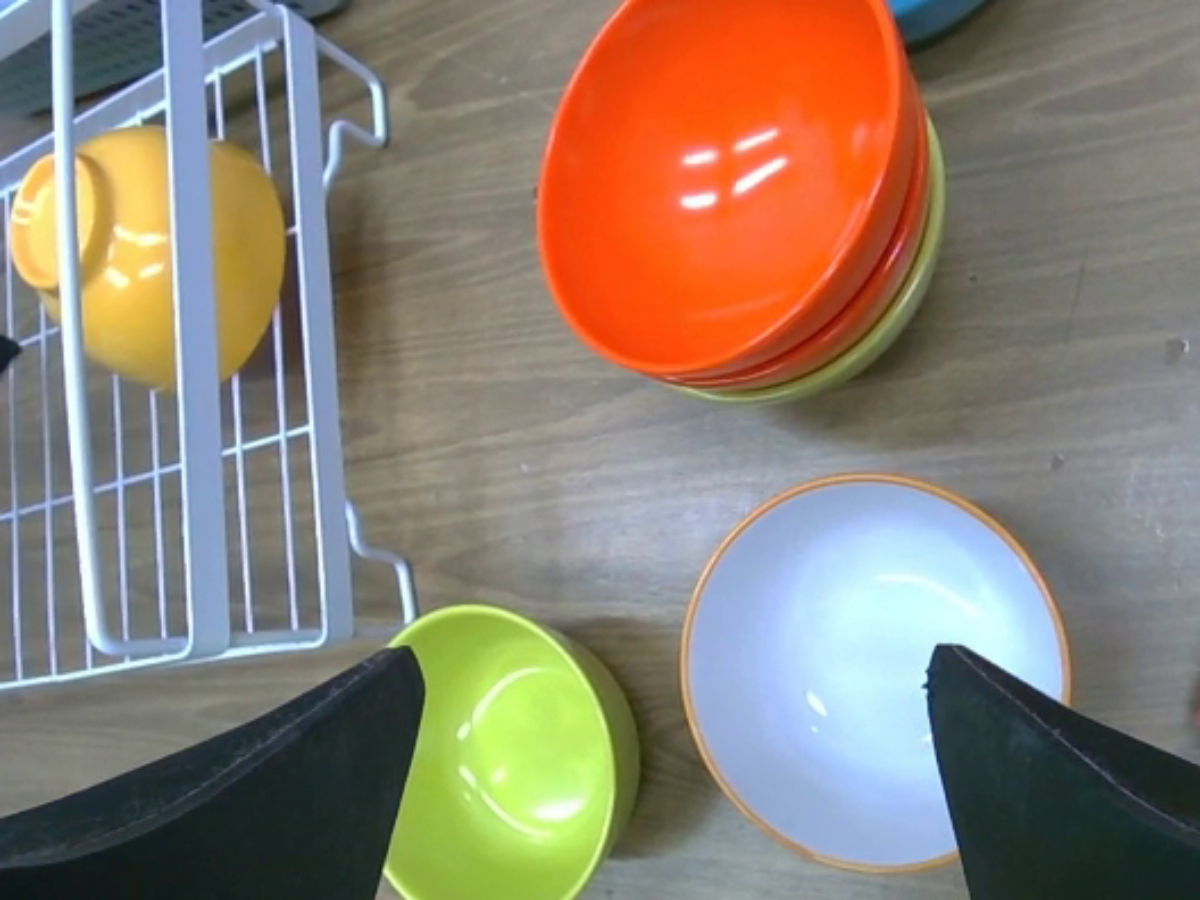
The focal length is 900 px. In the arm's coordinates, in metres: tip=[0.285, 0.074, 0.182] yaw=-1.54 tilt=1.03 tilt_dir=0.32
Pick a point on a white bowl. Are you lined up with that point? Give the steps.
White bowl: at (828, 596)
Where the gripper would land if it went straight down: (893, 649)
Offset right in the picture ≈ -0.020 m
Offset up in the picture ≈ 0.018 m
Picture right, in the arm's axes = (cos(yaw), sin(yaw)) = (cos(-1.54), sin(-1.54)) = (0.031, -1.000)
Picture up, in the arm's axes = (-sin(yaw), cos(yaw)) = (1.000, 0.031)
Move = offset right × picture right + offset up × picture up = -0.020 × (0.031, -1.000) + 0.018 × (1.000, 0.031) = (0.017, 0.021) m
Target = tip + move = (0.285, 0.074) + (0.017, 0.021) = (0.302, 0.095) m
Length of the move = √(0.017² + 0.021²) = 0.027 m
Lined up (within 0.02 m)? 0.027 ≥ 0.02, so no
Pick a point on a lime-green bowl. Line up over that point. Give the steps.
Lime-green bowl: at (526, 762)
Where the gripper would land if it went straight down: (893, 649)
Offset right in the picture ≈ -0.147 m
Offset up in the picture ≈ -0.044 m
Picture right, in the arm's axes = (cos(yaw), sin(yaw)) = (cos(-1.54), sin(-1.54)) = (0.031, -1.000)
Picture up, in the arm's axes = (-sin(yaw), cos(yaw)) = (1.000, 0.031)
Move = offset right × picture right + offset up × picture up = -0.147 × (0.031, -1.000) + (-0.044) × (1.000, 0.031) = (-0.049, 0.146) m
Target = tip + move = (0.285, 0.074) + (-0.049, 0.146) = (0.236, 0.220) m
Length of the move = √((-0.049)² + 0.146²) = 0.154 m
Lined up before the move (within 0.02 m)? 0.154 ≥ 0.02, so no
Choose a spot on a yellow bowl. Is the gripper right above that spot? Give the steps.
Yellow bowl: at (126, 262)
Where the gripper would land if it went straight down: (893, 649)
Offset right in the picture ≈ -0.264 m
Offset up in the picture ≈ 0.146 m
Picture right, in the arm's axes = (cos(yaw), sin(yaw)) = (cos(-1.54), sin(-1.54)) = (0.031, -1.000)
Picture up, in the arm's axes = (-sin(yaw), cos(yaw)) = (1.000, 0.031)
Move = offset right × picture right + offset up × picture up = -0.264 × (0.031, -1.000) + 0.146 × (1.000, 0.031) = (0.138, 0.269) m
Target = tip + move = (0.285, 0.074) + (0.138, 0.269) = (0.423, 0.343) m
Length of the move = √(0.138² + 0.269²) = 0.302 m
Lined up (within 0.02 m)? 0.302 ≥ 0.02, so no
